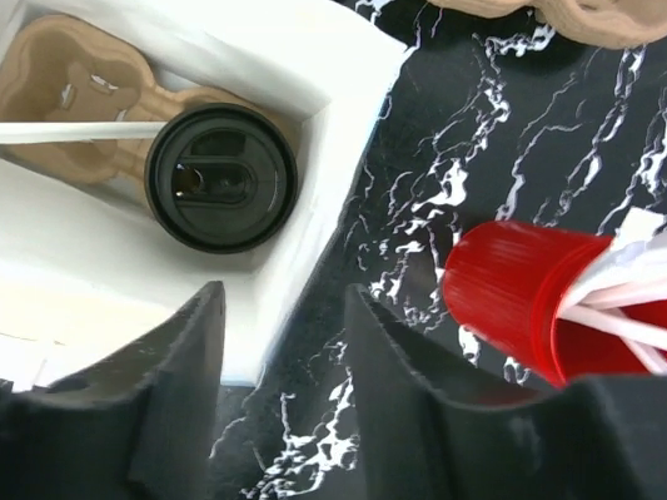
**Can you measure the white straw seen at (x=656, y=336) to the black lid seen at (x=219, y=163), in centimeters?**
29.0 cm

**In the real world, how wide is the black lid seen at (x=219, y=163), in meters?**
0.086 m

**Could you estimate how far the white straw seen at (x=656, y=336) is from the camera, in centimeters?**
30.4 cm

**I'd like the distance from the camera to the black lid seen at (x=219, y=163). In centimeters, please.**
27.3 cm

